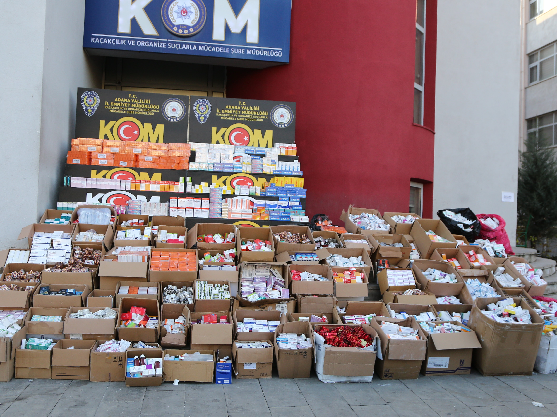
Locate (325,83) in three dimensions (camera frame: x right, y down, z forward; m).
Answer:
(0.93, -2.49, 9.22)

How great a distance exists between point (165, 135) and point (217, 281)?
362 cm

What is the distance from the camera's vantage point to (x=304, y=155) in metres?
9.23

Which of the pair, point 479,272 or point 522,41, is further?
point 522,41

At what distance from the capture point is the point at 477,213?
11.9 m

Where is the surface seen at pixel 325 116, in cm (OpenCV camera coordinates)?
(94, -184, 922)

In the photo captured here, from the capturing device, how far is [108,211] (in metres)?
6.87

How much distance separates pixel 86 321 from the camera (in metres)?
4.60

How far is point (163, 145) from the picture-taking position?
7.69 m

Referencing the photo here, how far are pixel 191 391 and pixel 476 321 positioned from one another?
10.4 ft

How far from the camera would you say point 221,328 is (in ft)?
15.2

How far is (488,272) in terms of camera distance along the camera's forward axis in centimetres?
645

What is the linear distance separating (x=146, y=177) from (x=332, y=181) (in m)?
3.61

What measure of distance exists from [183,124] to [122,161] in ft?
4.28

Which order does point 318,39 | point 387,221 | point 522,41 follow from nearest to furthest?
point 387,221, point 318,39, point 522,41

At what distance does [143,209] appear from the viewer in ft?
23.9

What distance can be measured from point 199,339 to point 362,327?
1.77 meters

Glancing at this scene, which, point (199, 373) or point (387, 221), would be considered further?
point (387, 221)

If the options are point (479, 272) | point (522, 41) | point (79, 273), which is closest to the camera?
point (79, 273)

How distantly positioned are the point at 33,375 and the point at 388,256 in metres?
4.56

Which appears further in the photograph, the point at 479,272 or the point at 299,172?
the point at 299,172

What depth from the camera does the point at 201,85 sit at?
10.8m

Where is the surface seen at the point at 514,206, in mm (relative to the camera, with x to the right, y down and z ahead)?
(6296, -54, 12292)
